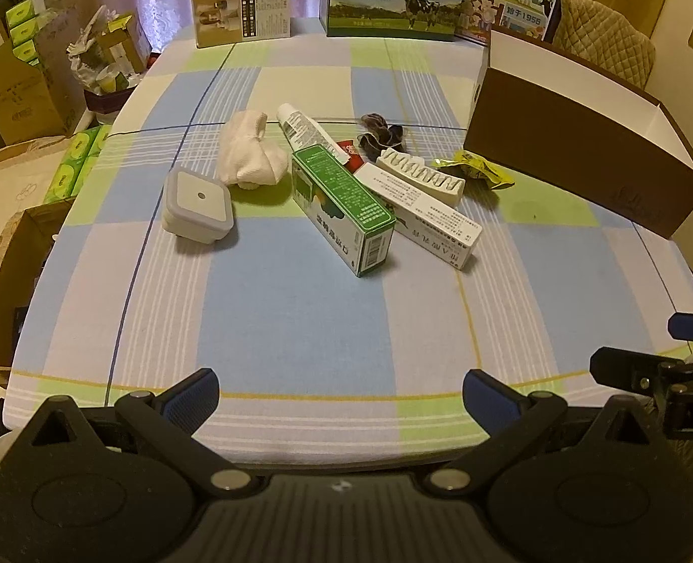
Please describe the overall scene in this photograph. A table covered with a plaid cloth holds a group of small items, including printed boxes, a white tube, a bundled white cloth item and a shiny yellow wrapper. A large open box with dark brown sides stands at the right, and more boxes are visible at the back and on the left. The black jaws of a gripper extend into view from the bottom.
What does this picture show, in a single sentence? It shows a robotic or hand-held gripper facing a cloth-covered table on which several small household items and boxes are placed.
How far off is the green carton at column 344, row 208 from whoever took this picture? In cm, please. Round it. 29 centimeters
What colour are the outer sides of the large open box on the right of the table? Dark brown
Estimate how far the yellow snack packet at column 482, row 169 lies from the white tube at column 300, row 129 in the physical scene. In cm, please. Round it. 21 centimeters
How far back from the lens is the point at column 558, row 179? In cm, please. Round it. 41 centimeters
Which of the white carton at column 427, row 215 and the open brown box at column 583, row 162 is the camera farther from? the open brown box
